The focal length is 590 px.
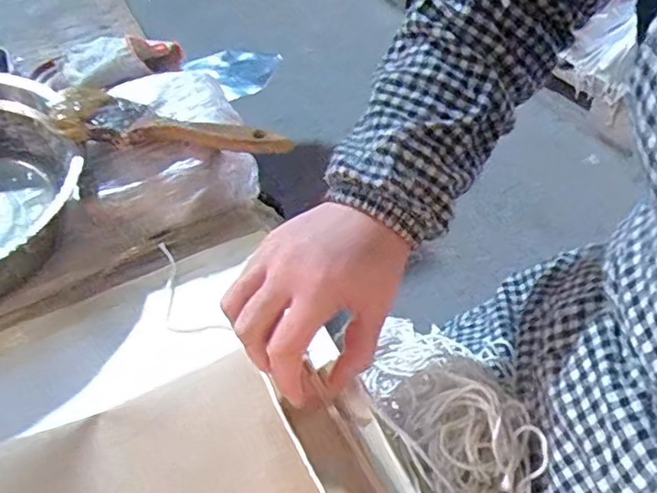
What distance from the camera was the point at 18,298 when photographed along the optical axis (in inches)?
17.39

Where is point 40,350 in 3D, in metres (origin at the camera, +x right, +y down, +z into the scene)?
(-0.209, 0.076, 0.422)

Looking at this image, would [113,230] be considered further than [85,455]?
Yes

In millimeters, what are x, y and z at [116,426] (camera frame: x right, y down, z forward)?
(-132, 112, 362)

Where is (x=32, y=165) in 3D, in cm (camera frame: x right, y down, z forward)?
(-26.5, -7.3, 52.1)

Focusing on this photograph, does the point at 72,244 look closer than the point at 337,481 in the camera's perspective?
No

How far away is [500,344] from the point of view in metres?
0.439

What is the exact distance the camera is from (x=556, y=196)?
1.549 meters

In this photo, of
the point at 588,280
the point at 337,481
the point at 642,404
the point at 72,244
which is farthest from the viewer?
the point at 72,244

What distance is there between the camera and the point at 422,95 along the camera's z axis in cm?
34.8

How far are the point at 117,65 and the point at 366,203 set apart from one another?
351mm

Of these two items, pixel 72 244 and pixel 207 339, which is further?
pixel 72 244

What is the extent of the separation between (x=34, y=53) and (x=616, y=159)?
140.0 centimetres

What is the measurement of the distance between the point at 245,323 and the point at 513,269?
1.260 metres

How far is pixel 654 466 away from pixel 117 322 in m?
0.348

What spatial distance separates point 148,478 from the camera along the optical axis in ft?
1.104

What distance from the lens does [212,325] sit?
40.9 cm

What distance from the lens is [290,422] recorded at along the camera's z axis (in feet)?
1.129

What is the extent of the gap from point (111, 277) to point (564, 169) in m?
1.355

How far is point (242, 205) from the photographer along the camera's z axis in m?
0.486

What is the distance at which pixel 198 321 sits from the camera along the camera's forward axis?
1.361 feet

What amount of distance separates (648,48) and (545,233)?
1.334 metres

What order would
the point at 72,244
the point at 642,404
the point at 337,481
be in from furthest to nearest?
the point at 72,244, the point at 337,481, the point at 642,404
